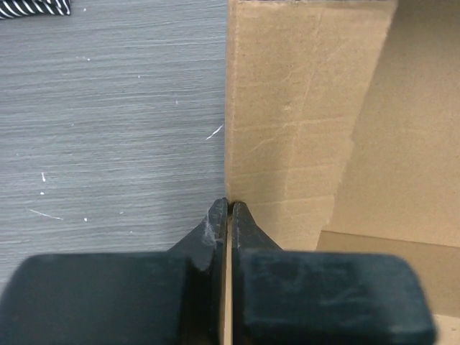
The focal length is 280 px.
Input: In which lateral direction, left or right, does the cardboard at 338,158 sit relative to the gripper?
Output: The answer is right.
